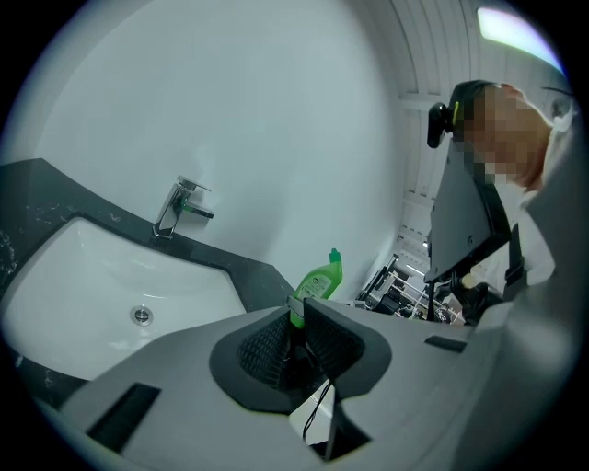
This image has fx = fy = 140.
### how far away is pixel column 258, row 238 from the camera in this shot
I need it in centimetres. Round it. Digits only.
58

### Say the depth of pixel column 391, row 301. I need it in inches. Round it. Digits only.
108

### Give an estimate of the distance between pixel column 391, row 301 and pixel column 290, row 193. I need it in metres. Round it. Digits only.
3.66

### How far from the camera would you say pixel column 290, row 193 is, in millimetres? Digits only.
587

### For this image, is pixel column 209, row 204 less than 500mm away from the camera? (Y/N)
Y

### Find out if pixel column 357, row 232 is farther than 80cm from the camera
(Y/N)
Y

